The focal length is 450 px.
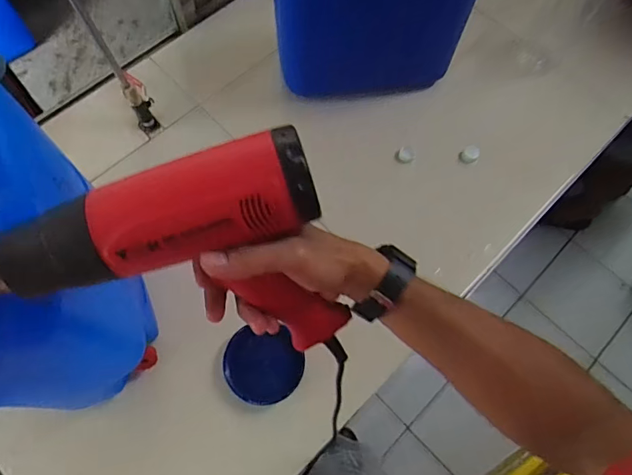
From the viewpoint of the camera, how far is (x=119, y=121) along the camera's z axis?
34.66 inches

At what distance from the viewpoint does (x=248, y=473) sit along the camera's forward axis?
64.6cm

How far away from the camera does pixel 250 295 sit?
0.363 meters

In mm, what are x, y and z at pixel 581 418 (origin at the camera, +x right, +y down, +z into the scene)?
(201, 137, 342)

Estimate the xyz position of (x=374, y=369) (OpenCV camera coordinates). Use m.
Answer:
(0.091, 0.206, 0.706)

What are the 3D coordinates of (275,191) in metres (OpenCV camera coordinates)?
(-0.026, -0.029, 0.289)

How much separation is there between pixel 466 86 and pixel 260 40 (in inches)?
19.86

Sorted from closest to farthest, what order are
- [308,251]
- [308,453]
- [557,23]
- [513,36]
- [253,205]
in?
[253,205], [308,251], [308,453], [557,23], [513,36]

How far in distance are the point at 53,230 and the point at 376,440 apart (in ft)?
4.490

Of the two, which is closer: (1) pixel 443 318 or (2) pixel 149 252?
(2) pixel 149 252

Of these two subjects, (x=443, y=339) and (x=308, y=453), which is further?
(x=308, y=453)

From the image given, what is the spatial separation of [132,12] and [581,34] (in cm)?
201.7

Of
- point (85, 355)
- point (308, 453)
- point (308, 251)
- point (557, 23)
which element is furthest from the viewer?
point (557, 23)

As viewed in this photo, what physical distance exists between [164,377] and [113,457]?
129 millimetres

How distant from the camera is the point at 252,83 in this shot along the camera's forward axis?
37.27 inches

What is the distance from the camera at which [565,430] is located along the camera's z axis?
0.342 meters

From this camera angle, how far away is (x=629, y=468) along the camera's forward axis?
0.958 feet

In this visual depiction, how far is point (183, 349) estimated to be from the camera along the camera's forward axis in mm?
687

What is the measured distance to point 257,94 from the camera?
948 millimetres

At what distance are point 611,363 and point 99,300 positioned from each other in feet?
6.591

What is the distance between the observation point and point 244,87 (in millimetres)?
948

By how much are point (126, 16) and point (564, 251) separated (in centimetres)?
223.0

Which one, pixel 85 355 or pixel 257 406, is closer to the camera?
pixel 85 355
